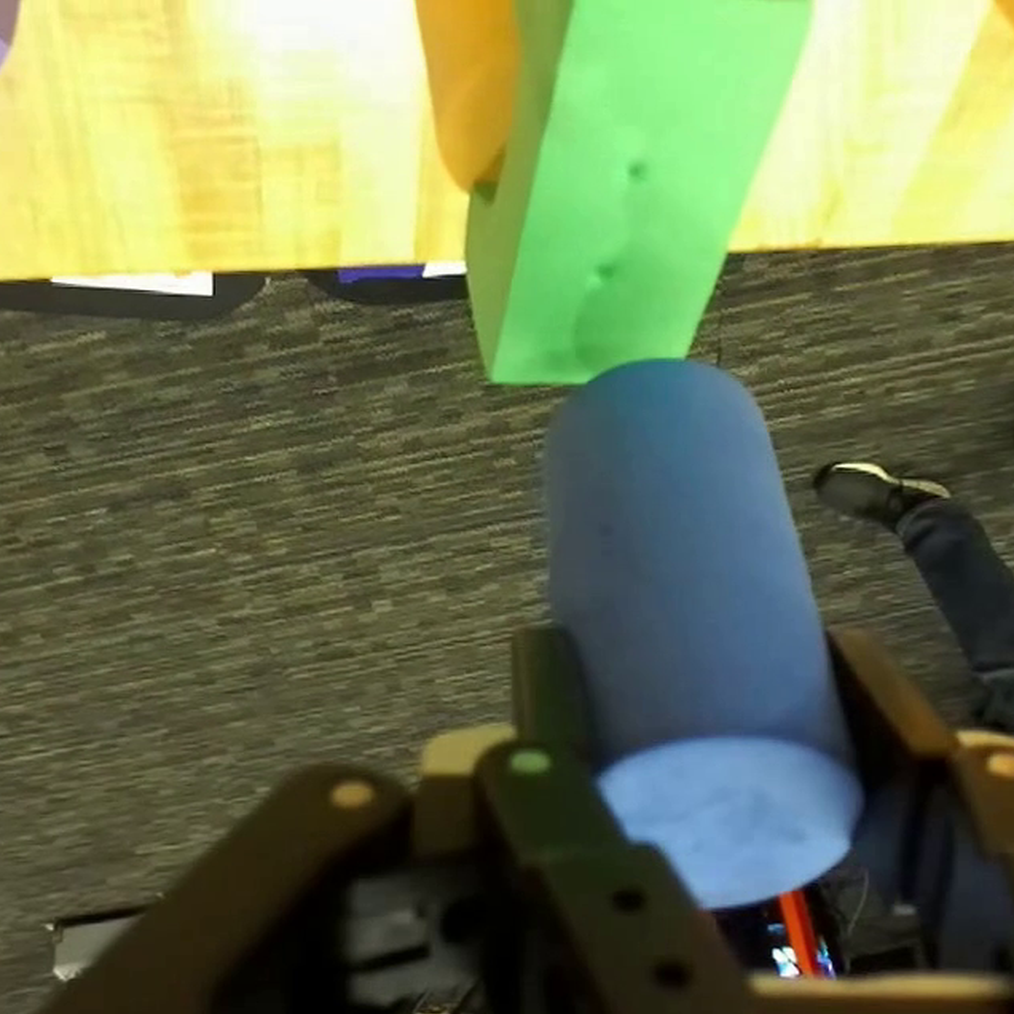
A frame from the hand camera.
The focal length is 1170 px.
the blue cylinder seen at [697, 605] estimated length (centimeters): 8.6
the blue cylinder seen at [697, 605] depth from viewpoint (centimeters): 15.7
